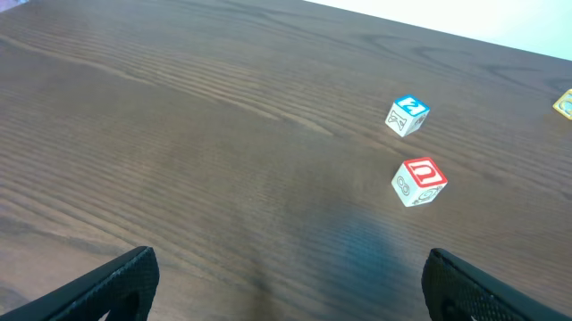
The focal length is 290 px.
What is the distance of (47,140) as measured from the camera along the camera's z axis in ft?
0.902

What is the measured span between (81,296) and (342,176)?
0.238 metres

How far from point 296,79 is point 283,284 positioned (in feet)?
0.849

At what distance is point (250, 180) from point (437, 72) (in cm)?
33.6

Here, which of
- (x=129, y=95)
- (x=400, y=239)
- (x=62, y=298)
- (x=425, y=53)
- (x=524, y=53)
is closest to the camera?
(x=62, y=298)

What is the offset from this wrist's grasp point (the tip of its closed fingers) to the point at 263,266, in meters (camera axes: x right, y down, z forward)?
(-0.017, 0.045, 0.121)

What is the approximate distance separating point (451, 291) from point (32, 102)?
40.1 cm

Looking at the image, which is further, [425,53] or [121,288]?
[425,53]

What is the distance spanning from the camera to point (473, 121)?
356 millimetres

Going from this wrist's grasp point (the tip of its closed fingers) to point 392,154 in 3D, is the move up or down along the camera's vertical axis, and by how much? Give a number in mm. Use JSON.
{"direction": "up", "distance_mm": 40}

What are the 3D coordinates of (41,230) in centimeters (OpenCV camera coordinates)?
(-18.7, 5.3, 21.8)

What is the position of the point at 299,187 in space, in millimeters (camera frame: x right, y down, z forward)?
(11, 24, 266)

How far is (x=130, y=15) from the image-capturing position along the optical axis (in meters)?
0.453

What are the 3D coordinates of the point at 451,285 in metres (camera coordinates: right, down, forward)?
(0.045, 0.035, 0.079)

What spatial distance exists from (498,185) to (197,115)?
0.321m

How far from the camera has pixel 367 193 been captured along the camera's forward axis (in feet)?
0.884

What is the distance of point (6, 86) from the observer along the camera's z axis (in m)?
0.319

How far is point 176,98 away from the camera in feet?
1.087

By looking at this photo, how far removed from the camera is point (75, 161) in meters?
0.262

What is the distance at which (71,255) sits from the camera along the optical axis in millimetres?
208

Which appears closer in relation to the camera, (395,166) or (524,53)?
(395,166)

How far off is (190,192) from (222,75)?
0.179 m

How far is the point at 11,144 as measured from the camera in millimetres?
267

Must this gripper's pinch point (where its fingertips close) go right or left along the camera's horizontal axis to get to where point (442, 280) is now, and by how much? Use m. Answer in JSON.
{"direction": "right", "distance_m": 0.046}

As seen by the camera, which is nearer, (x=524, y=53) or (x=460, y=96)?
(x=460, y=96)

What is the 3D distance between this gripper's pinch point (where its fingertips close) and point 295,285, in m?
0.127

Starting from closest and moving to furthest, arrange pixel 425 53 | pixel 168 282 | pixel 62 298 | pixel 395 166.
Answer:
1. pixel 62 298
2. pixel 168 282
3. pixel 395 166
4. pixel 425 53
